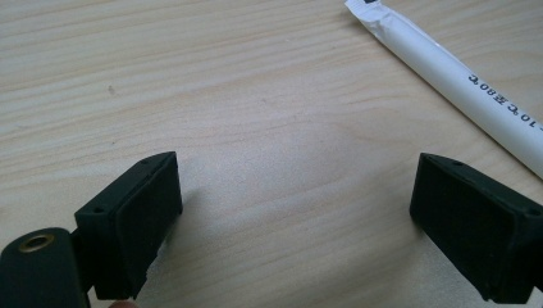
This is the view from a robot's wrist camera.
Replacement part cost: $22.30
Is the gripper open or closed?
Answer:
It is open.
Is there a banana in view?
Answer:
No, there isn't.
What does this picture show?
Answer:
Two black gripper jaws are above a light wood-grain surface, with a white tube-like item with dark printing lying at the upper right.
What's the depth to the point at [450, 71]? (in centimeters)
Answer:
11.9
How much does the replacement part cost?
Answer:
The replacement part costs $22.30.
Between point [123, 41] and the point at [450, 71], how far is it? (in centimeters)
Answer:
15.7
